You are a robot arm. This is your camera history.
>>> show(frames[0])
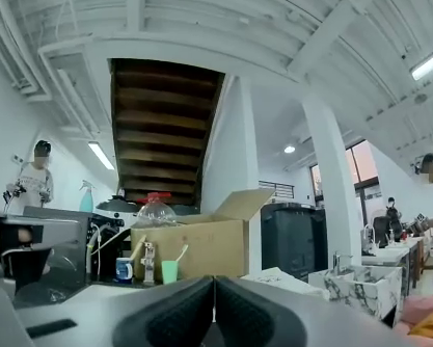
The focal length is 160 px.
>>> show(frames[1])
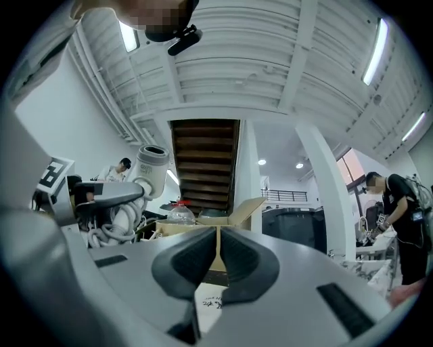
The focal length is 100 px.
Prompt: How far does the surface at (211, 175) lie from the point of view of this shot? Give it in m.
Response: 2.25

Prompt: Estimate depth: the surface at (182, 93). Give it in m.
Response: 1.35

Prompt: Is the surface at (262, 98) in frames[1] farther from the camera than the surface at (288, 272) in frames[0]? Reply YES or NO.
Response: YES.

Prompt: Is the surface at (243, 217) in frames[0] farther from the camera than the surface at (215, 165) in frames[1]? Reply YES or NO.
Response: NO.

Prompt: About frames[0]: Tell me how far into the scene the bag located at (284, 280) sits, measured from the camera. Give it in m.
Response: 0.37

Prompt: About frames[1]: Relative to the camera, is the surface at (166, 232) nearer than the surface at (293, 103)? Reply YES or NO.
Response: YES.

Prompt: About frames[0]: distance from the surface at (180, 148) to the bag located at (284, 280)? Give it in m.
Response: 2.08

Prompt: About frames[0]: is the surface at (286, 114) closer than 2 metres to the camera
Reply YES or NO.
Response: NO.

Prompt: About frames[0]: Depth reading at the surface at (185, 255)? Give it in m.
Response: 0.64

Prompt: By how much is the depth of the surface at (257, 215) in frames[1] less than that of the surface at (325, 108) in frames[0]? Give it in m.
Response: 0.72

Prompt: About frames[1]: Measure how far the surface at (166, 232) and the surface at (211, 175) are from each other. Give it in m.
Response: 1.72

